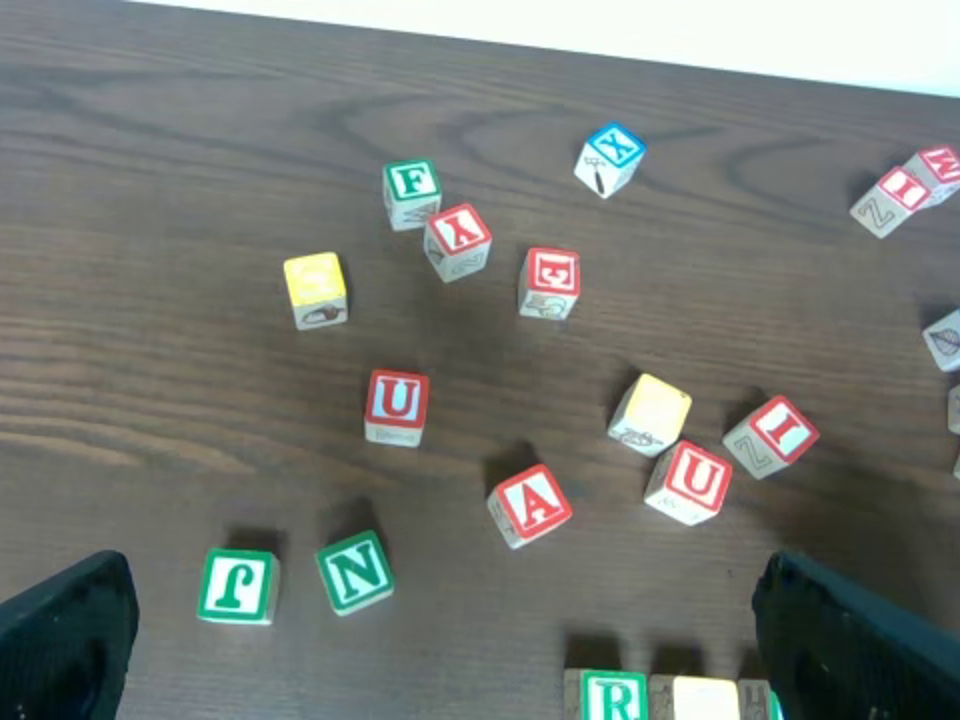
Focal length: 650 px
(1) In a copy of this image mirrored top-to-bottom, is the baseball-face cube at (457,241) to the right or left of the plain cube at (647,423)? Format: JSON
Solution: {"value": "left"}
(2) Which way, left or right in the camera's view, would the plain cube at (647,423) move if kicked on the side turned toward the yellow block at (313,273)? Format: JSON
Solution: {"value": "right"}
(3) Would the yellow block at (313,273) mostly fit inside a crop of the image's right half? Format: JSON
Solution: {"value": "no"}
